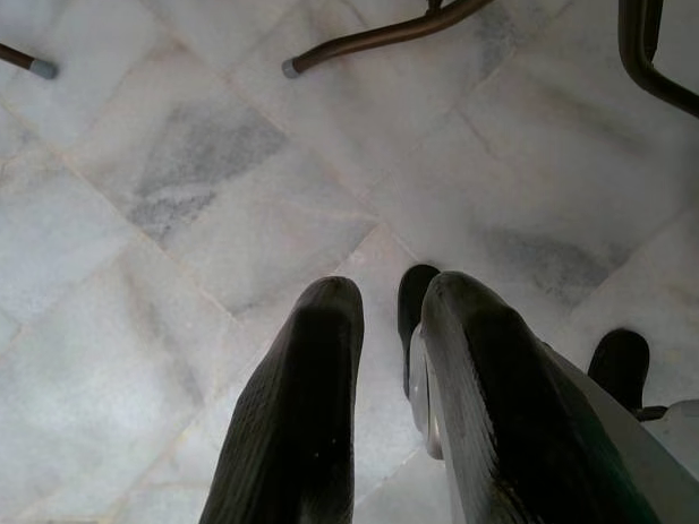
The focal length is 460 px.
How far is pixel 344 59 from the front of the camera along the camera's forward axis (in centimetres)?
68.7

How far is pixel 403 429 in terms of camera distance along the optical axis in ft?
2.167

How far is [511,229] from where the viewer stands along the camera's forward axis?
66.0 centimetres

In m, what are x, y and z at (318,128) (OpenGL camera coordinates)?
(-0.045, 0.196, -0.686)

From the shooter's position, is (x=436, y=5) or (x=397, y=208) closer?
(x=436, y=5)

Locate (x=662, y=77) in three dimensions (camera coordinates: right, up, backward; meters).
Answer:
(0.332, 0.196, -0.486)

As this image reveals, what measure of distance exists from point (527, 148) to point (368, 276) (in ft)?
0.959

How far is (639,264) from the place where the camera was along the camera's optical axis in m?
0.646

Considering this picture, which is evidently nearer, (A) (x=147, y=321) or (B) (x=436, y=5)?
(B) (x=436, y=5)

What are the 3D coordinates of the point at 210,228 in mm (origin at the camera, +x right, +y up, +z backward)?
(-206, 50, -696)

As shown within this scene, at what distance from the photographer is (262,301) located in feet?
2.246

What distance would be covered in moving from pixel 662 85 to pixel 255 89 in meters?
0.523

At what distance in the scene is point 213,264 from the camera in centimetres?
69.3

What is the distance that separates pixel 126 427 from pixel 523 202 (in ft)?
2.198

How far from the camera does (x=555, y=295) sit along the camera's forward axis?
25.70 inches

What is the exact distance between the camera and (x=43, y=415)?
713 mm

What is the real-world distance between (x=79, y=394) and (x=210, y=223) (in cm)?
32.5

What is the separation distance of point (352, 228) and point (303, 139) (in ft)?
0.493

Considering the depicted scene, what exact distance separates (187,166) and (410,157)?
33.2 centimetres

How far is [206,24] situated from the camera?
71.0 centimetres

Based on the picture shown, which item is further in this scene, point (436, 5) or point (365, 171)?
point (365, 171)
